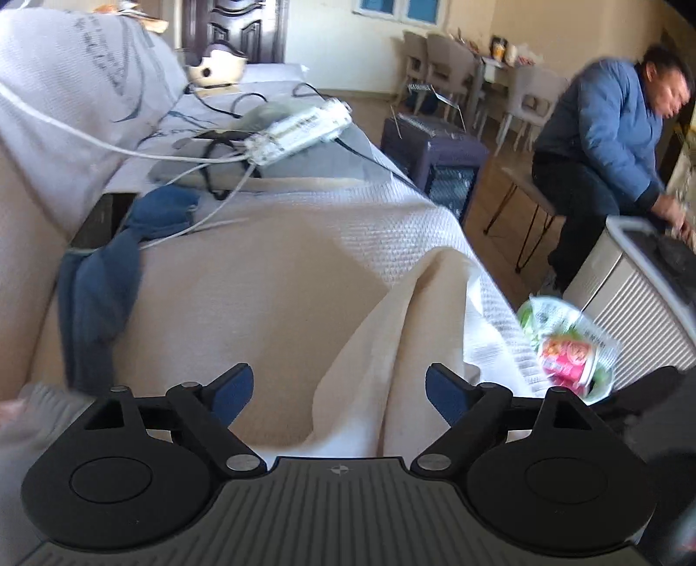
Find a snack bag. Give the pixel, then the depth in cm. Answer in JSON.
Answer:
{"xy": [565, 343], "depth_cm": 49.1}

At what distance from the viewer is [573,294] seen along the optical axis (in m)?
0.664

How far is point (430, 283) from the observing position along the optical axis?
22.6cm

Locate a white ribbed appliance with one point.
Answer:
[630, 296]

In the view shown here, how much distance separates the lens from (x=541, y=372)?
1.059 feet

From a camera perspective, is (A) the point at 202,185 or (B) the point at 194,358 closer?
(B) the point at 194,358

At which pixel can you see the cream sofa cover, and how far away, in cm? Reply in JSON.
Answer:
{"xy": [244, 278], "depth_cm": 36.2}

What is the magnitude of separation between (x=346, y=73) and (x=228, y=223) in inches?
124.26

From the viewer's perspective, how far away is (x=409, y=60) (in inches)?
96.85

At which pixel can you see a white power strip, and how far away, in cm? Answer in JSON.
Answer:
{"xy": [300, 126], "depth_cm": 46.1}

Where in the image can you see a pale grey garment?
(26,418)

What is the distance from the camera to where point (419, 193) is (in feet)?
1.862

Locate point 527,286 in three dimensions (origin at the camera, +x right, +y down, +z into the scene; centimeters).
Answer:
(68.8, -2.1, 105.0)

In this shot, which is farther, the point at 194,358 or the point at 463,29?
the point at 463,29

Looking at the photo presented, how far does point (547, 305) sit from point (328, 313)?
453 millimetres

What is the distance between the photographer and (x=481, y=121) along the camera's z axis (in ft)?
7.441

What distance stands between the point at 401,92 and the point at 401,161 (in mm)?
2610

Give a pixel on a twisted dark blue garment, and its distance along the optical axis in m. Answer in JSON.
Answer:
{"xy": [100, 283], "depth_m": 0.269}

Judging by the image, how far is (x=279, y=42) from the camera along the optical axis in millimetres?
2430

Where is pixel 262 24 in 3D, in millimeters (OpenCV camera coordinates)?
(-757, -2613, 2312)

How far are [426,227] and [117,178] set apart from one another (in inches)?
21.66

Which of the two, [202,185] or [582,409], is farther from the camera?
[202,185]

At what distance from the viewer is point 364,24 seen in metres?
2.413
